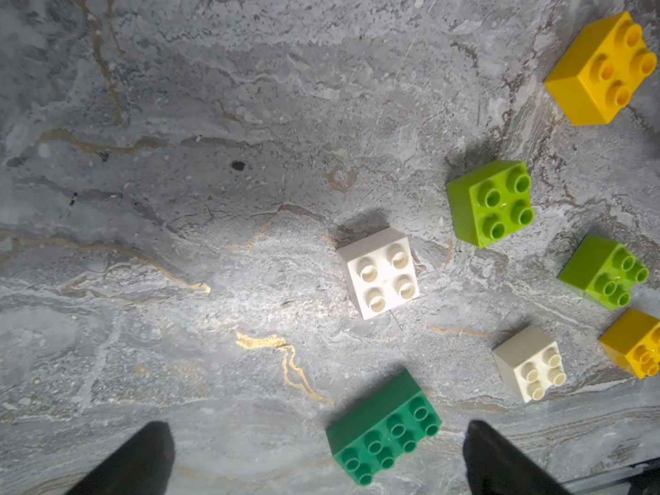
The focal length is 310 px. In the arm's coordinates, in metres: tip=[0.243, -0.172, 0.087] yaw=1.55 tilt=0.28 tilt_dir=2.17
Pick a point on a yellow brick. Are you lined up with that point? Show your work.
Yellow brick: at (608, 61)
Spot straight below the gripper: (286, 320)
Offset right in the picture ≈ 0.148 m
Offset up in the picture ≈ 0.117 m
Picture right, in the arm's axes = (cos(yaw), sin(yaw)) = (cos(1.55), sin(1.55)) = (0.021, 1.000)
Picture up, in the arm's axes = (-sin(yaw), cos(yaw)) = (-1.000, 0.021)
Move = offset right × picture right + offset up × picture up = 0.148 × (0.021, 1.000) + 0.117 × (-1.000, 0.021) = (-0.114, 0.150) m
New position = tip + move = (0.243, -0.172) + (-0.114, 0.150) = (0.129, -0.022) m
Length of the move = √((-0.114)² + 0.150²) = 0.188 m
Lined up (within 0.02 m)? 0.188 ≥ 0.02, so no
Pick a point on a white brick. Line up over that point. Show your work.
White brick: at (376, 260)
Spot straight below the gripper: (286, 320)
Offset right in the picture ≈ 0.042 m
Offset up in the picture ≈ 0.035 m
Picture right, in the arm's axes = (cos(yaw), sin(yaw)) = (cos(1.55), sin(1.55)) = (0.021, 1.000)
Picture up, in the arm's axes = (-sin(yaw), cos(yaw)) = (-1.000, 0.021)
Move = offset right × picture right + offset up × picture up = 0.042 × (0.021, 1.000) + 0.035 × (-1.000, 0.021) = (-0.034, 0.043) m
New position = tip + move = (0.243, -0.172) + (-0.034, 0.043) = (0.209, -0.129) m
Length of the move = √((-0.034)² + 0.043²) = 0.055 m
Lined up before the move (within 0.02 m)? 0.055 ≥ 0.02, so no
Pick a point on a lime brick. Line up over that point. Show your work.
Lime brick: at (490, 205)
Spot straight below the gripper: (286, 320)
Offset right in the picture ≈ 0.098 m
Offset up in the picture ≈ 0.058 m
Picture right, in the arm's axes = (cos(yaw), sin(yaw)) = (cos(1.55), sin(1.55)) = (0.021, 1.000)
Picture up, in the arm's axes = (-sin(yaw), cos(yaw)) = (-1.000, 0.021)
Move = offset right × picture right + offset up × picture up = 0.098 × (0.021, 1.000) + 0.058 × (-1.000, 0.021) = (-0.056, 0.099) m
New position = tip + move = (0.243, -0.172) + (-0.056, 0.099) = (0.187, -0.073) m
Length of the move = √((-0.056)² + 0.099²) = 0.114 m
Lined up before the move (within 0.02 m)? 0.114 ≥ 0.02, so no
